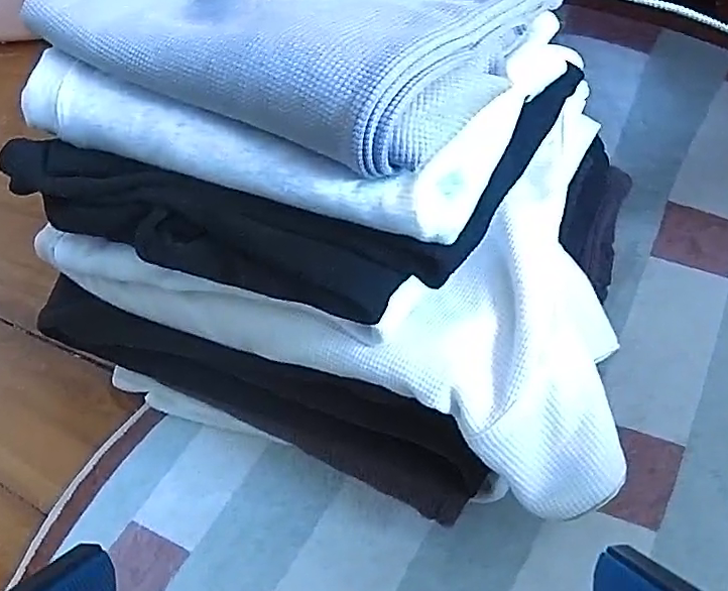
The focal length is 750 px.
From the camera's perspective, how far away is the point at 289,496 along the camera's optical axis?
52.6cm

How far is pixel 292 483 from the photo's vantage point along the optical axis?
53.6cm

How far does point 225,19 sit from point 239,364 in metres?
0.216

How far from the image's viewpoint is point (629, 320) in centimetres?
59.6

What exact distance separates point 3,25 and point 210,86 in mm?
1098

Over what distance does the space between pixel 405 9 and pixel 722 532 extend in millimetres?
381

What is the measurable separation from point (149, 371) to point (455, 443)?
0.797ft

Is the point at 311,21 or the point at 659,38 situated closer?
the point at 311,21

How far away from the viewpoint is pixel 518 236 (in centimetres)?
40.1

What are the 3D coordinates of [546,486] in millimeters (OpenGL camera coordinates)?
(100, -102, -394)

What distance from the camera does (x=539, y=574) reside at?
0.459 meters

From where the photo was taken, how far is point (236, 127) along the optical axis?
36.2 cm

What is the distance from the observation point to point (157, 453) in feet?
1.873

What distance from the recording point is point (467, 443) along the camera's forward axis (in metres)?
0.420

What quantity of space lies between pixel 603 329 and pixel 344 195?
0.634 feet

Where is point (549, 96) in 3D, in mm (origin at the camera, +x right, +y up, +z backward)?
(106, 117, -417)

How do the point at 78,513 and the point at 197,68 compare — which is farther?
the point at 78,513

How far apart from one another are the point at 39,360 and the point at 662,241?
22.87 inches

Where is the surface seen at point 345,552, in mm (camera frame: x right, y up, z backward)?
(-12, -174, -491)

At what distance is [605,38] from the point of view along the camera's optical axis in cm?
53.3
